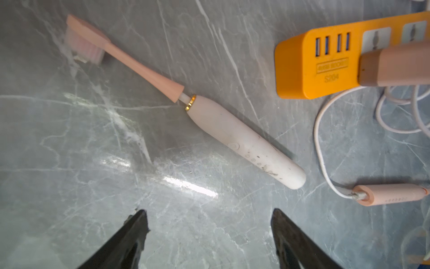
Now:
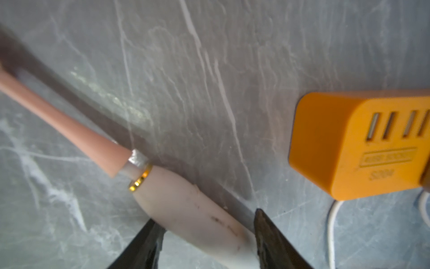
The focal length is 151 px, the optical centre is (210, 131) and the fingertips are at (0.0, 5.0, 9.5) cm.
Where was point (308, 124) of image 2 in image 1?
[282, 59]
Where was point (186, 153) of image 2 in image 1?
[209, 94]
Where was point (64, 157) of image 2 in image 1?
[134, 107]
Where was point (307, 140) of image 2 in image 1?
[284, 70]
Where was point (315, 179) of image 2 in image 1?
[293, 92]
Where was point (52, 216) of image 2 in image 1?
[129, 153]
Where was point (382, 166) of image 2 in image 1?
[330, 72]
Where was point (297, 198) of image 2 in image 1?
[288, 121]
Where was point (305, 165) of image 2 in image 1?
[286, 87]
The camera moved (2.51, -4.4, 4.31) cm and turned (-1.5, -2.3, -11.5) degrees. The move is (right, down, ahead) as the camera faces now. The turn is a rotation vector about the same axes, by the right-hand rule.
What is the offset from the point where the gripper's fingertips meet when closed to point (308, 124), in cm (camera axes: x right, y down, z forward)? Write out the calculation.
Same point in image 1: (282, 59)
Lens distortion: small, but non-square pixels can throw off triangulation
Estimated depth ≈ 8.4 cm
Right of the camera = (x - centre x) * depth / focal length = (308 - 210) * 8.4 / 151 = 5.5 cm
Down from the camera = (y - centre y) * depth / focal length = (124 - 131) * 8.4 / 151 = -0.4 cm
From the fingertips = (right, down, depth) - fingertips = (5.5, -0.4, 8.4) - (0.0, 5.0, 9.5) = (5.5, -5.4, -1.1) cm
Between the fingers? no
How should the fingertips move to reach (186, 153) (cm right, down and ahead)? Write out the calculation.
Same point in image 1: (209, 94)
Lens distortion: small
Without the rotation = (209, 94) rotated by (1.5, 2.3, 11.5) degrees = (223, 91)
Parallax in y = 91 - 153 = -62 px
Pixels from centre = 91 - 131 = -40 px
Depth = (focal length * move down - pixels from centre * move ahead) / parallax = (151 * (-4.4) - (-40) * 4.31) / (-62) = (-664.4 - (-172.4)) / (-62) = -492 / (-62) = 7.9 cm
Right of the camera = (x - centre x) * depth / focal length = (186 - 210) * 7.9 / 151 = -1.3 cm
Down from the camera = (y - centre y) * depth / focal length = (153 - 131) * 7.9 / 151 = 1.2 cm
From the fingertips = (right, down, depth) - fingertips = (-1.3, 1.2, 7.9) - (0.0, 5.0, 9.5) = (-1.3, -3.8, -1.6) cm
Between the fingers? no
